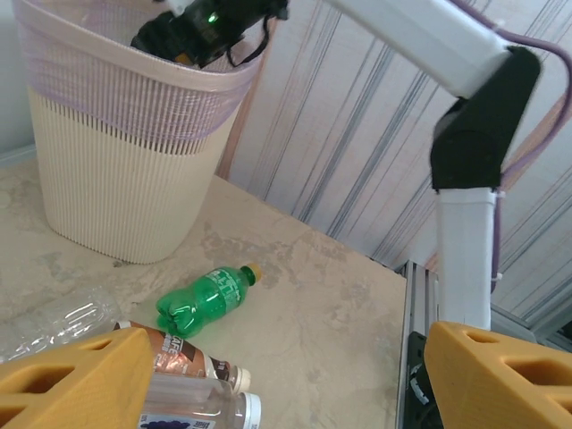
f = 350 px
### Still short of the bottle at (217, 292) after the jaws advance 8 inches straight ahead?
yes

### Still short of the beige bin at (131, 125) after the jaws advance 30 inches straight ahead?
no

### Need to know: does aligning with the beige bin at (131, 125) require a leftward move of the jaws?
yes

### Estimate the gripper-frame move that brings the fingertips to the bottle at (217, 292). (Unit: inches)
left: 3.4 inches, then down: 8.5 inches, then forward: 11.3 inches

